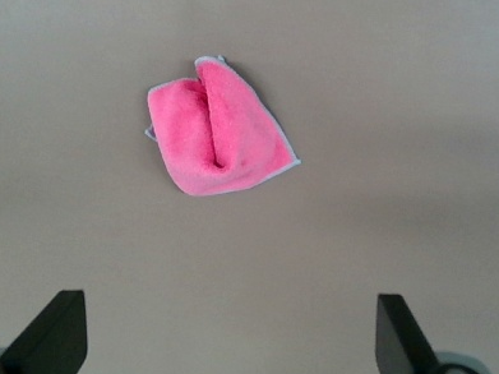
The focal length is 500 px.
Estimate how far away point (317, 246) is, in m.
0.589
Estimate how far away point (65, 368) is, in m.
0.135
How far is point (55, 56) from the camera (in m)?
0.538
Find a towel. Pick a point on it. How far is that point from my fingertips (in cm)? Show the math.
Where the fingertips would meet: at (236, 304), depth ≈ 16.4 cm
Towel: at (217, 130), depth ≈ 49.5 cm
Forward = object depth - fingertip depth = 49.5 - 16.4 = 33.1 cm
Right of the fingertips ≈ -4.0 cm
Down from the fingertips ≈ -5.3 cm
Total distance = sqrt(forward^2 + right^2 + down^2) = sqrt(33.1^2 + (-4.0)^2 + (-5.3)^2) = 33.8 cm
